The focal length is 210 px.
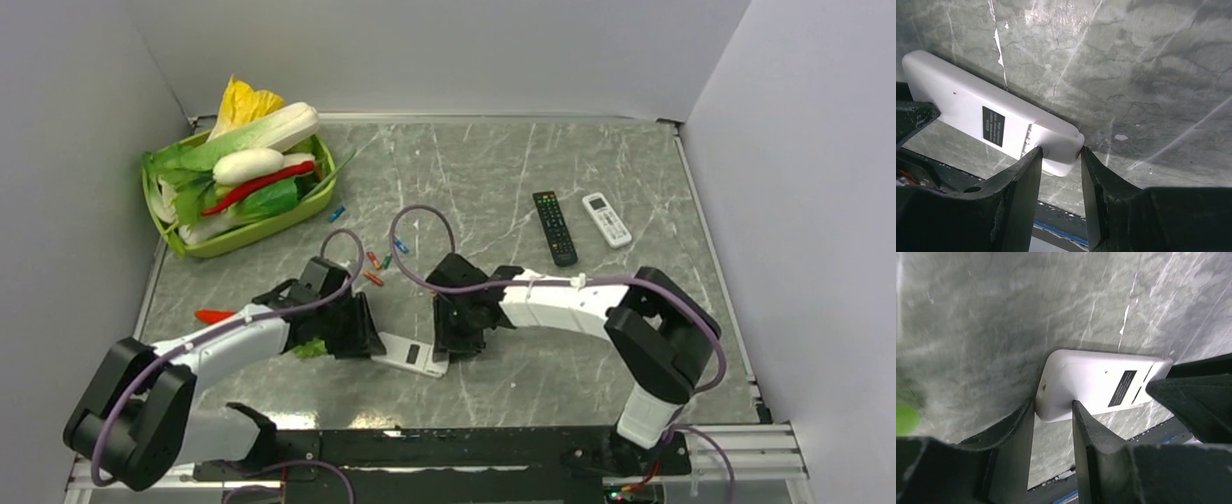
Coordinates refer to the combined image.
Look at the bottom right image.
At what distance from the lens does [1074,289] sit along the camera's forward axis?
12.3 centimetres

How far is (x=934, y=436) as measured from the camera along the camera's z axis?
5.06 inches

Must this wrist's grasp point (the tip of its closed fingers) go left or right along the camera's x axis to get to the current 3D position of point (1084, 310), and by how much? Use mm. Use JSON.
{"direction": "right", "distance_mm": 20}

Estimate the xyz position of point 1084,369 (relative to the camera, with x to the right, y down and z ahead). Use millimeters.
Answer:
(14, -6, 137)

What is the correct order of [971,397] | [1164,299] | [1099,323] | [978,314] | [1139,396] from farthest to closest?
1. [1139,396]
2. [1164,299]
3. [1099,323]
4. [971,397]
5. [978,314]

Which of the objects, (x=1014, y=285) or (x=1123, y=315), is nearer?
(x=1014, y=285)

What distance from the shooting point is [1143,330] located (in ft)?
0.58

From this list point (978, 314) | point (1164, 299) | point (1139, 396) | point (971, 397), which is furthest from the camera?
point (1139, 396)

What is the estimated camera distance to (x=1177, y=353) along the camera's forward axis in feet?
0.75

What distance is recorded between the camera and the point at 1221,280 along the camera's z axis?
19.7 centimetres

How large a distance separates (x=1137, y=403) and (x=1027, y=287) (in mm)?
150

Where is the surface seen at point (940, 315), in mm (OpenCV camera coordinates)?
(-58, -30, 95)

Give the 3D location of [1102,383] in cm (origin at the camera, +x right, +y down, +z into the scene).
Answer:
(3.0, 0.3, 15.5)

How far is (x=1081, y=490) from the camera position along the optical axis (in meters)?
0.09

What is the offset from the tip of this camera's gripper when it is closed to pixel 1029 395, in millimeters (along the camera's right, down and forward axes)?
(-18, -5, 2)

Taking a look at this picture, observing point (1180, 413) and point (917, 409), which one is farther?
point (1180, 413)

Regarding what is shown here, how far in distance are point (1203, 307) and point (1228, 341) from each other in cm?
12.3

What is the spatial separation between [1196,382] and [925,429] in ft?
0.64

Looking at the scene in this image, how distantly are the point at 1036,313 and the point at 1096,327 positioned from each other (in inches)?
1.94

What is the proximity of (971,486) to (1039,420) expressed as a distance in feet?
0.39

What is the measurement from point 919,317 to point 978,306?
0.086 feet

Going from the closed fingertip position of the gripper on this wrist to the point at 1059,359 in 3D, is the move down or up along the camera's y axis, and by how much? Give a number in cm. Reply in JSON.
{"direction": "up", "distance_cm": 3.0}

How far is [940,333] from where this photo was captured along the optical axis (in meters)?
0.10

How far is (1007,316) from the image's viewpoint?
0.367 feet

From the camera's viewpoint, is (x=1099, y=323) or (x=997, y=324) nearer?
(x=997, y=324)

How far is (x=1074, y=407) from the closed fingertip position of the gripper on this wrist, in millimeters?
23

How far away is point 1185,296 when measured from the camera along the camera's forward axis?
18.2cm
